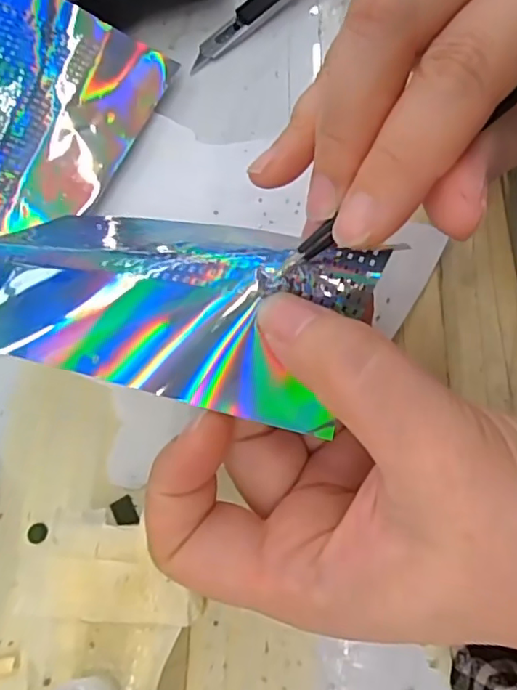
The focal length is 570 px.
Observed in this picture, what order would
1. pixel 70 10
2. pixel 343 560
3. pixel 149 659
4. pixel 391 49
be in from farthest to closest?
pixel 70 10 → pixel 149 659 → pixel 343 560 → pixel 391 49

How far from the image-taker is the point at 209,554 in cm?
15.0

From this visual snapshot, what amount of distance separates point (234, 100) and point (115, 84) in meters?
0.050

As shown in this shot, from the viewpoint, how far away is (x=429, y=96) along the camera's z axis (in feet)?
0.364

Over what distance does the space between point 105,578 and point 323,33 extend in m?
0.234

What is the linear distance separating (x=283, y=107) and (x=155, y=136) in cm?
5.7

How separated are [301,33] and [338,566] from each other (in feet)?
0.739

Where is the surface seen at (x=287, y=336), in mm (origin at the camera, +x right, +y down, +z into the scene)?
(8, -3, 136)

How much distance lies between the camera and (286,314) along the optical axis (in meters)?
0.139

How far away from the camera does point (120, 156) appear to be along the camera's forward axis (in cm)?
23.8

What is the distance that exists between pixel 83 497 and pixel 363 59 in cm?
16.9

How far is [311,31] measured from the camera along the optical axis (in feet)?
0.821

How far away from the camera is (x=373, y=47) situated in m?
0.113

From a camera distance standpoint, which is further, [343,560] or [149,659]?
[149,659]

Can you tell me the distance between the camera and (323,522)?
0.146 m

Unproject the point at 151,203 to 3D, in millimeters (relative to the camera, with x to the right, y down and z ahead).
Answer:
(-42, -59, 235)

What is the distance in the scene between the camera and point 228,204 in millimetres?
233

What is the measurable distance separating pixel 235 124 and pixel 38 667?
198 mm

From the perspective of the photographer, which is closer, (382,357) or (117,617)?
(382,357)

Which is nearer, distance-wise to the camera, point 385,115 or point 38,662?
point 385,115

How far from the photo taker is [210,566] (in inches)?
5.91

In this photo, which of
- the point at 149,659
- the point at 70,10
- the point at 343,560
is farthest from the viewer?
the point at 70,10

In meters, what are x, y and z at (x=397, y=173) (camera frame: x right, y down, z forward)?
(0.030, -0.037, 0.116)
